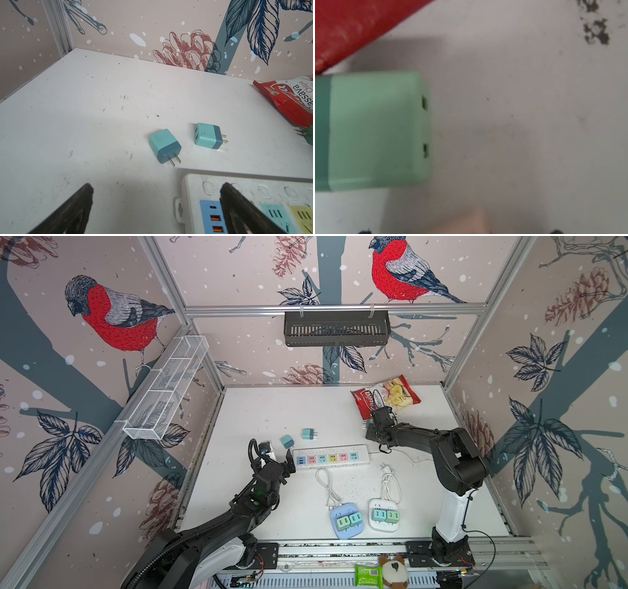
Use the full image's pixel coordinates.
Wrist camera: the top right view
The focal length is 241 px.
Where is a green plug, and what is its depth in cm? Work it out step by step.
Pixel: (362, 131)
Edge pixels: (360, 72), (364, 188)
Apparent span = √((364 − 360)² + (188 − 72)²) = 116 px
Real span ≈ 4.0 cm
Depth = focal length × real span / apparent span = 241 × 4.0 / 116 = 8.3 cm
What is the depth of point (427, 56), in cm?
11.4
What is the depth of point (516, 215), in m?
0.10
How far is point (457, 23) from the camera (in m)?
0.12
